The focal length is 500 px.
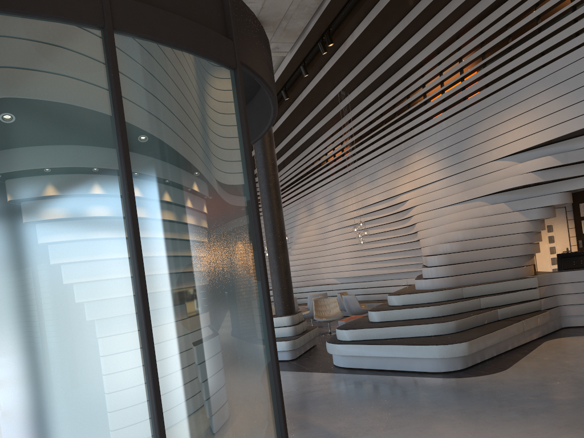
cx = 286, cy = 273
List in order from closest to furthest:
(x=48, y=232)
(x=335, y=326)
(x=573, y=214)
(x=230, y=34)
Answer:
(x=48, y=232)
(x=230, y=34)
(x=573, y=214)
(x=335, y=326)

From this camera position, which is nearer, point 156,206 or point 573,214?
point 156,206

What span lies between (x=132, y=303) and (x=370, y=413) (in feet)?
12.3

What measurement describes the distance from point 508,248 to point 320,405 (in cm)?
452

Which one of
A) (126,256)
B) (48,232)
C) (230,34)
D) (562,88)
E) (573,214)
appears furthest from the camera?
(573,214)

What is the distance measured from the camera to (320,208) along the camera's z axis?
51.9 feet

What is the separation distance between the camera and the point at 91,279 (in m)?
1.61

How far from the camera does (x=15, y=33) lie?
154 cm

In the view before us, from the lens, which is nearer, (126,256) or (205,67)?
(126,256)

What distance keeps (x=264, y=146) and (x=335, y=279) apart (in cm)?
719

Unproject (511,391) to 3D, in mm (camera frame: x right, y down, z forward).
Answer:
(2273, 1192, 5076)

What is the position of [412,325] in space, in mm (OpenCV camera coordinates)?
(1715, 716, 6850)

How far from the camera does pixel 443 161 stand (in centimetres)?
963

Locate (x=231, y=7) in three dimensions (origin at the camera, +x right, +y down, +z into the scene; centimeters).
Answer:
(-24, -114, 216)

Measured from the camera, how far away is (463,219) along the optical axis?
8.98m

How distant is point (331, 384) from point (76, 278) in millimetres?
5132

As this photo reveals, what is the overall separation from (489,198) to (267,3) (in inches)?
197

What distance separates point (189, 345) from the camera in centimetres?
181

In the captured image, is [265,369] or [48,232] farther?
[265,369]

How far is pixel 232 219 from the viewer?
2.05 metres

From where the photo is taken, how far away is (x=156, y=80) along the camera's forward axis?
181 centimetres

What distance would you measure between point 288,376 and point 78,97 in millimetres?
5922

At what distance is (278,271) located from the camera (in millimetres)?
8944
